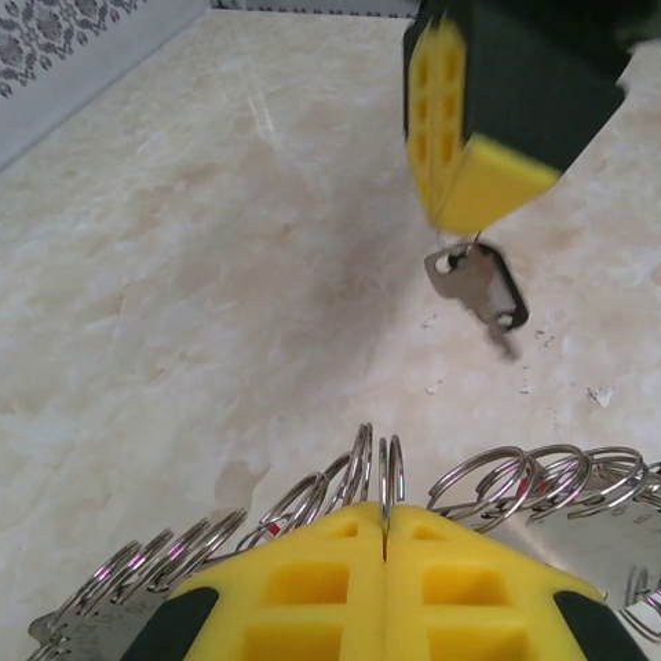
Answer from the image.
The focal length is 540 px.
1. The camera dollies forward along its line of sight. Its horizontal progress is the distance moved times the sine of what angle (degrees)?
40 deg
